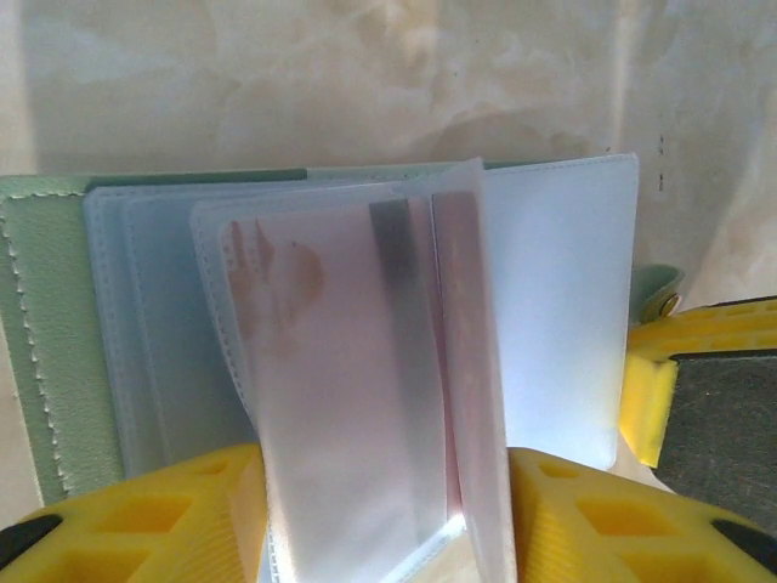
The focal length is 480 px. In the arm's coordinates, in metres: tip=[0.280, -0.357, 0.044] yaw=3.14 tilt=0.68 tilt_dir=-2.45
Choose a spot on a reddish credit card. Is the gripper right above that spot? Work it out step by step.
Reddish credit card: pixel (322, 352)
Spot straight below the gripper: (355, 451)
Offset right in the picture ≈ -0.008 m
Offset up in the picture ≈ 0.022 m
Picture right, in the arm's axes = (cos(yaw), sin(yaw)) = (cos(3.14), sin(3.14)) = (-1.000, 0.002)
Picture up, in the arm's axes = (-sin(yaw), cos(yaw)) = (-0.002, -1.000)
Move = offset right * picture right + offset up * picture up = -0.008 * (-1.000, 0.002) + 0.022 * (-0.002, -1.000) = (0.008, -0.022) m
New position = tip + move = (0.280, -0.357) + (0.008, -0.022) = (0.288, -0.379) m
Distance to move = sqrt(0.008^2 + (-0.022)^2) = 0.023 m
Lined up (within 0.02 m)? 0.023 >= 0.02, so no
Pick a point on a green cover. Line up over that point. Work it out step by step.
Green cover: pixel (49, 352)
Spot straight below the gripper: (355, 451)
Offset right in the picture ≈ -0.056 m
Offset up in the picture ≈ 0.023 m
Picture right, in the arm's axes = (cos(yaw), sin(yaw)) = (cos(3.14), sin(3.14)) = (-1.000, 0.002)
Picture up, in the arm's axes = (-sin(yaw), cos(yaw)) = (-0.002, -1.000)
Move = offset right * picture right + offset up * picture up = -0.056 * (-1.000, 0.002) + 0.023 * (-0.002, -1.000) = (0.056, -0.023) m
New position = tip + move = (0.280, -0.357) + (0.056, -0.023) = (0.336, -0.380) m
Distance to move = sqrt(0.056^2 + (-0.023)^2) = 0.061 m
Lined up before the move (within 0.02 m)? 0.061 >= 0.02, so no
